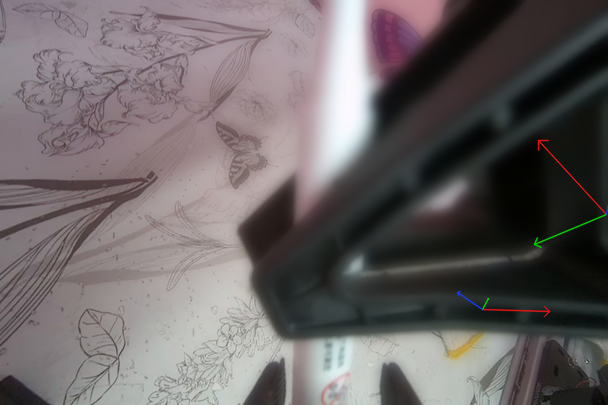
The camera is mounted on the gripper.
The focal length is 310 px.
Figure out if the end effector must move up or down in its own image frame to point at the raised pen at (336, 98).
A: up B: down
A
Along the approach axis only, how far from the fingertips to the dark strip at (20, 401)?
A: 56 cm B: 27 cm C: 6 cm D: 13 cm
C
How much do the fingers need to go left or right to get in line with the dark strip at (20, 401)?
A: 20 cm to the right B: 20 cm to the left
B
